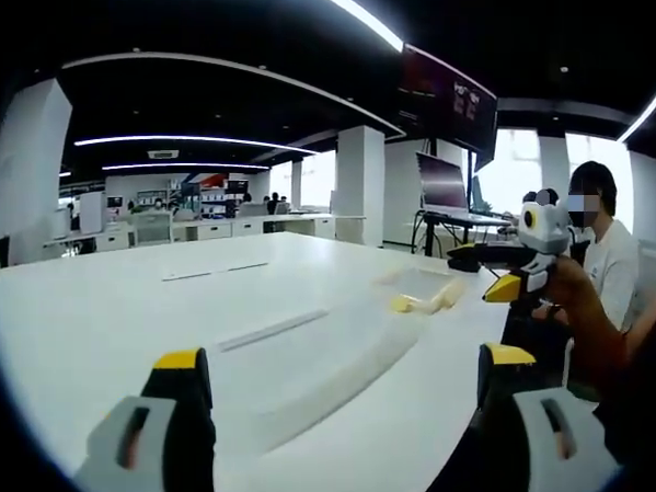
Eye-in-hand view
Please report the distance between the lens and the surface at [284, 270]. Give it in cm. Just the number. -> 57.2
Figure out whether the surface at [514, 206] or the surface at [301, 412] is nearer the camera. -> surface at [301, 412]
Order the surface at [369, 66] and the surface at [341, 185] by distance to the camera: which is closest? -> surface at [369, 66]
how far away is the surface at [254, 401] from the surface at [369, 66]
Give it in cm. Just the number. -> 333.6
